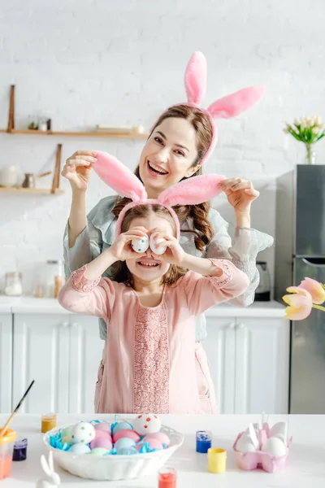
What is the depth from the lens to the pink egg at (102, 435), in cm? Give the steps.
Opposite edges: (95, 437), (112, 439)
Physical size across the view ≈ 3.3 cm
Apparent size = √((112 - 95)² + (439 - 437)²) = 17 px
Focal length ≈ 580 px
Distance from the camera = focal length × physical size / apparent size = 580 × 3.3 / 17 = 112.6 cm
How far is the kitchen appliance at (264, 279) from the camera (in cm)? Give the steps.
Opposite edges: (263, 261), (262, 301)
Physical size across the view ≈ 23.6 cm
Apparent size = √((263 - 262)² + (301 - 261)²) = 40 px
Distance from the camera = focal length × physical size / apparent size = 580 × 23.6 / 40 = 342.2 cm
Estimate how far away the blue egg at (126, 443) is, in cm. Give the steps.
Opposite edges: (114, 448), (135, 443)
Physical size across the view ≈ 4.0 cm
Apparent size = √((135 - 114)² + (448 - 443)²) = 22 px
Distance from the camera = focal length × physical size / apparent size = 580 × 4.0 / 22 = 105.5 cm
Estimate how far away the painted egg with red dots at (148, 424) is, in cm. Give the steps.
Opposite edges: (132, 424), (161, 424)
Physical size across the view ≈ 5.7 cm
Apparent size = 161 - 132 = 29 px
Distance from the camera = focal length × physical size / apparent size = 580 × 5.7 / 29 = 114.0 cm
